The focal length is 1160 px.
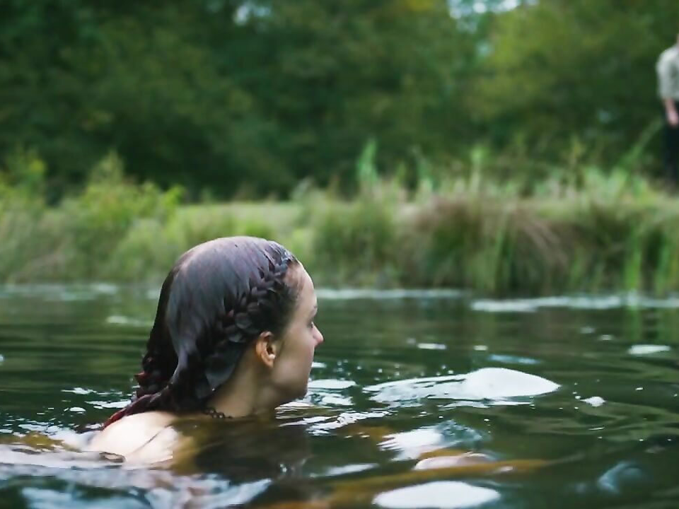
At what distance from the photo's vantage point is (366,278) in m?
11.3

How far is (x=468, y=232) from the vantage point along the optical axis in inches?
421

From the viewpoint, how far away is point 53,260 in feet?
41.1

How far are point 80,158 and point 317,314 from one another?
21458 mm

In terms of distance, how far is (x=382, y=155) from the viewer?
35.6 m

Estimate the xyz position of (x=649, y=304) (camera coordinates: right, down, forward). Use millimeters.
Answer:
(2339, 376, 8787)

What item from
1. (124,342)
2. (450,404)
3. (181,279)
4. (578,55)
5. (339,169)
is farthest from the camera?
(339,169)

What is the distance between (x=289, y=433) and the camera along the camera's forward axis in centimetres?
334

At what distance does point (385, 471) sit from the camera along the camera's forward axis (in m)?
2.82

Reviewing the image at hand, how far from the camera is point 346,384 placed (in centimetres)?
463

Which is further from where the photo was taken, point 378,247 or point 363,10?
point 363,10

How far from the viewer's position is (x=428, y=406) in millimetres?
3975

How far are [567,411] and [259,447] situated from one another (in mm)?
1191

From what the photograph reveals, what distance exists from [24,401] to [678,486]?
2425 millimetres

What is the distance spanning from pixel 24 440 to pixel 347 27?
110ft

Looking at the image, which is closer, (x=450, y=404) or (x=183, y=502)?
(x=183, y=502)

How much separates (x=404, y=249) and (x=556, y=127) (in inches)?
689

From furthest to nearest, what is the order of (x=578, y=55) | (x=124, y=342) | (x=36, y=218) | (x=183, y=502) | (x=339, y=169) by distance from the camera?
(x=339, y=169) → (x=578, y=55) → (x=36, y=218) → (x=124, y=342) → (x=183, y=502)

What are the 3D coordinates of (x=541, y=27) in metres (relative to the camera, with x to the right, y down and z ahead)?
(4.76, -5.36, 27.43)

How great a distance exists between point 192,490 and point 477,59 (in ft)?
127

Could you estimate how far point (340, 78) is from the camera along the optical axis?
119 ft

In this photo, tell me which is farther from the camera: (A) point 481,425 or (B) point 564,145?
(B) point 564,145

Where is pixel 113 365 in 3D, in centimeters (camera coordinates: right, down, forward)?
(-101, 50, 522)
